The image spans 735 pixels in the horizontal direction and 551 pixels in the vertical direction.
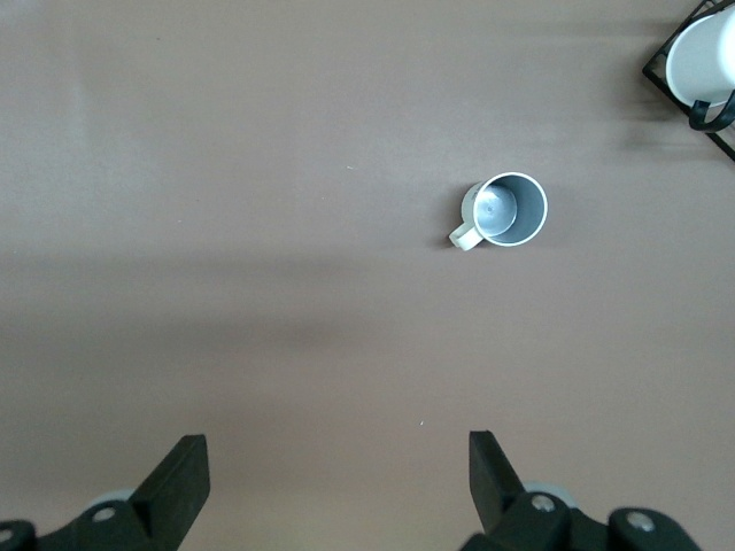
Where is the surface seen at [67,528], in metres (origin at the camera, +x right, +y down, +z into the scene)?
(-0.070, 0.058, 0.102)

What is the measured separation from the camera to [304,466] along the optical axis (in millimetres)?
652

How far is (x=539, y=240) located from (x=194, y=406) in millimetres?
538

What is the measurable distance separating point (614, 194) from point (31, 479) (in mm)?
934

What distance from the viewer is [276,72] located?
1.854 ft

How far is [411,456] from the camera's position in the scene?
645 millimetres

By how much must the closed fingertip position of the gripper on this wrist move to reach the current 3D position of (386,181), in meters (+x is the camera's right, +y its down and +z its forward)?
(0.032, -0.185, 0.421)

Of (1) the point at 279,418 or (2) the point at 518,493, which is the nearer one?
(2) the point at 518,493

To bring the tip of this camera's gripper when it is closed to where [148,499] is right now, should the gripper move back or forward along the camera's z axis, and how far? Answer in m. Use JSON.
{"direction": "back", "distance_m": 0.051}

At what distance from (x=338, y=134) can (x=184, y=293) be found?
302mm

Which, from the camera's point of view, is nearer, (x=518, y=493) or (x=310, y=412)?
(x=518, y=493)

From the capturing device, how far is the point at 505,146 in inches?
22.57

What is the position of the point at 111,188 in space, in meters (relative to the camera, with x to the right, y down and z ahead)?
(-0.348, -0.119, 0.595)

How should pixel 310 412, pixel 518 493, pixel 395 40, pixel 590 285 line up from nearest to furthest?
pixel 518 493 < pixel 395 40 < pixel 590 285 < pixel 310 412

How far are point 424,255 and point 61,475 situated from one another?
635 millimetres

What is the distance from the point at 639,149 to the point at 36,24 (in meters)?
0.788

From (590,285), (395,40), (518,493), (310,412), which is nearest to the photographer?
(518,493)

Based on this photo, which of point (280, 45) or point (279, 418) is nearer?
point (280, 45)

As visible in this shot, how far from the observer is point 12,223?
604 millimetres

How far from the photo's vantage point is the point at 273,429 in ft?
2.113

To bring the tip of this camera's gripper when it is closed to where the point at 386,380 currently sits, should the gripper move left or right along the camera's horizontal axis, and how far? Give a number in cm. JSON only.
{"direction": "right", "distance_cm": 3.3}

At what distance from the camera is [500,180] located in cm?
54.6

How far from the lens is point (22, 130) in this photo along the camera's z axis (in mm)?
583

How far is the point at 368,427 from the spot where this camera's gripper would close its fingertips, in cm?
50.1

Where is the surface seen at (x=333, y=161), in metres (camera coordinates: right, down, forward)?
(-0.048, -0.152, 0.581)

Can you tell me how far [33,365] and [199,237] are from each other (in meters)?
0.315

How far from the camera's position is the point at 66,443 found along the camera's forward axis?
65.6cm
